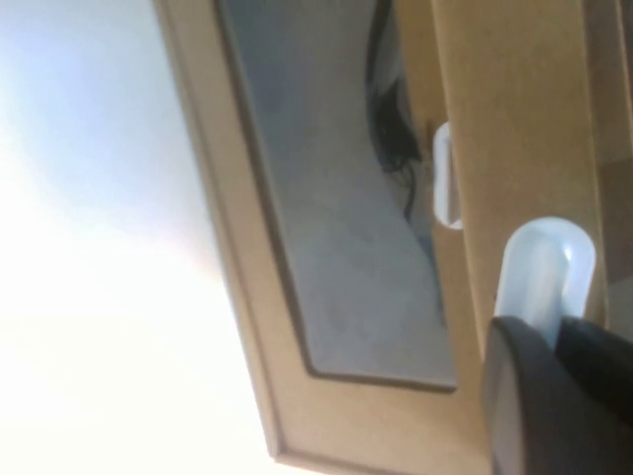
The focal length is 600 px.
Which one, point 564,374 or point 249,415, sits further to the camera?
point 249,415

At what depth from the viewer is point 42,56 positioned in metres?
0.221

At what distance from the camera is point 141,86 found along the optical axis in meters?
0.259

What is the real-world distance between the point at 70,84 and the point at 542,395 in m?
0.214

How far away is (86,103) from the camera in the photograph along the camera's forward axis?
235mm

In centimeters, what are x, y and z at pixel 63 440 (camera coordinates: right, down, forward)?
(-9.0, 7.2, 22.1)

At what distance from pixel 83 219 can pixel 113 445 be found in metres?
0.090

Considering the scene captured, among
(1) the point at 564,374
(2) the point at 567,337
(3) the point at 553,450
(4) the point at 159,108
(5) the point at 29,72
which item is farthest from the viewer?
(4) the point at 159,108

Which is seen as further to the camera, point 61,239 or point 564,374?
point 61,239

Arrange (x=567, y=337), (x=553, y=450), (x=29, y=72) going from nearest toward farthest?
(x=553, y=450), (x=567, y=337), (x=29, y=72)

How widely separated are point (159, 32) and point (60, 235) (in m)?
0.105

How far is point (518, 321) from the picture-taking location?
0.350 feet

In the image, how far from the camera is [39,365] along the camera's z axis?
214mm

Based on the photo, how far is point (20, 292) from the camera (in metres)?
0.210

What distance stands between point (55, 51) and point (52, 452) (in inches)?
5.80

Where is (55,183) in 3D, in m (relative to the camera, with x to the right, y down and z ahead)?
(-0.094, -0.023, 0.223)

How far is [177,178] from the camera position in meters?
0.273

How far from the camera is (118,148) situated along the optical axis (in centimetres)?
24.7

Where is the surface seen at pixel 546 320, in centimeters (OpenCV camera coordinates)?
(4.4, 1.4, 11.2)

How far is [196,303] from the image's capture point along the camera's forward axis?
0.917ft

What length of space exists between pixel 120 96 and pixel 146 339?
0.102 meters

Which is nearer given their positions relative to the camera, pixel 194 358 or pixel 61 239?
pixel 61 239

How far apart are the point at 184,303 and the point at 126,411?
0.053 m
